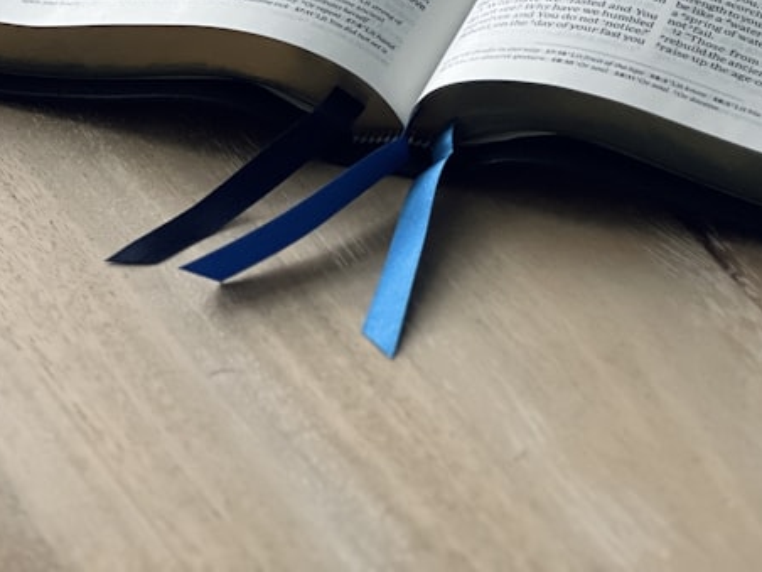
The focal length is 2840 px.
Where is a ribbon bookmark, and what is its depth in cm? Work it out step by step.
Position in the image: (248, 183)
Opposite edges: (117, 264), (359, 102)
Size in the image = √((359 − 117)² + (264 − 102)²) = 291 px
Real size ≈ 6.7 cm
Depth = focal length × real size ÷ size in the image = 2840 × 6.7 ÷ 291 = 65.4 cm
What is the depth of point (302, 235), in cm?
64.2
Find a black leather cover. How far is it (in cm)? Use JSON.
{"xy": [555, 154], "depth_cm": 64.5}
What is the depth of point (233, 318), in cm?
62.9
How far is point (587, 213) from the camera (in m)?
0.646
